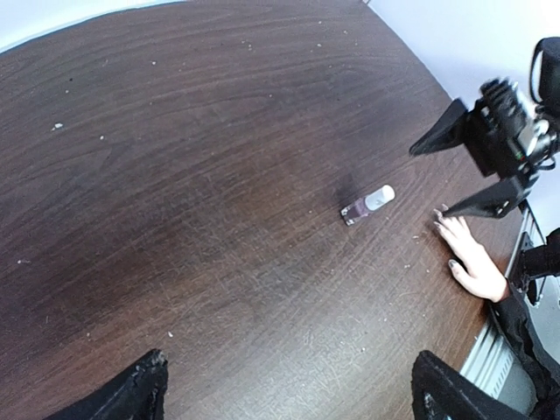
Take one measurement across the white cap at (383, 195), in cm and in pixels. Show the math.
Actual size: about 3.4 cm
Opposite edges: (366, 206), (393, 189)
Size in the image = sqrt((393 - 366)^2 + (206 - 189)^2) = 32 px
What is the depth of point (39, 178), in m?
0.21
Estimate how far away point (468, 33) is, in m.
0.52
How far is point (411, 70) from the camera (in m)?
0.56
